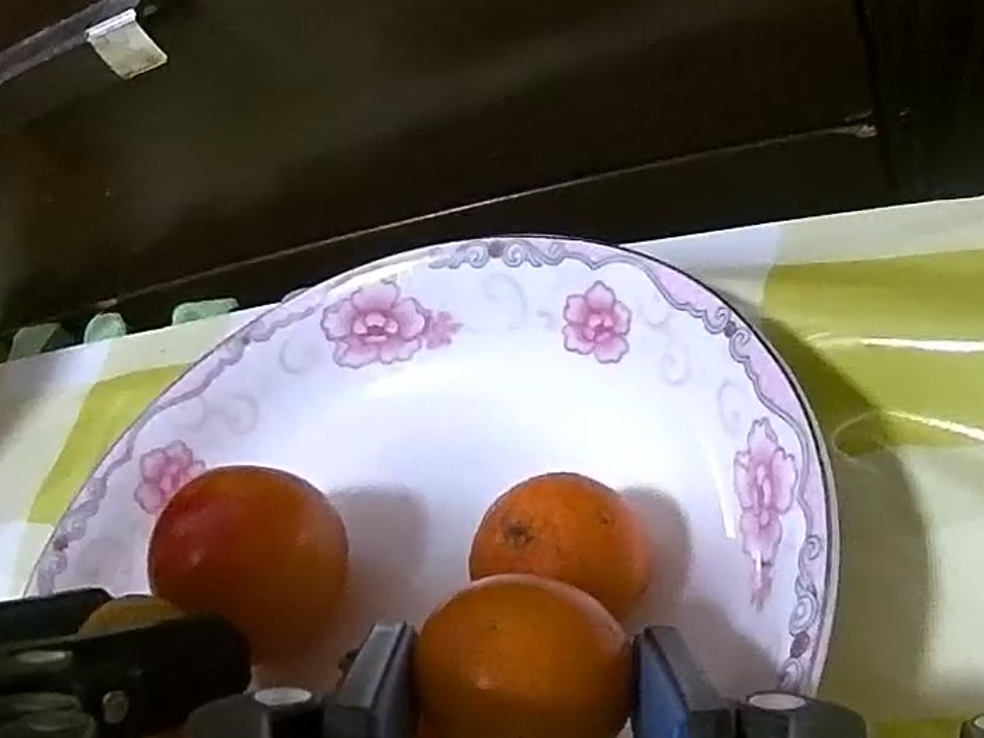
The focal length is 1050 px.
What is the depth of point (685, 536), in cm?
19.9
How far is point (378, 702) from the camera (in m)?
0.115
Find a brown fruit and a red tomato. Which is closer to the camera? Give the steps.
Brown fruit: pixel (518, 664), depth ~ 13.1 cm
Red tomato: pixel (243, 544), depth ~ 20.1 cm
Depths: 13.1 < 20.1
Answer: brown fruit
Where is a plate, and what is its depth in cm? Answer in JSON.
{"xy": [416, 385], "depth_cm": 25.3}
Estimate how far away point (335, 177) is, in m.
0.326
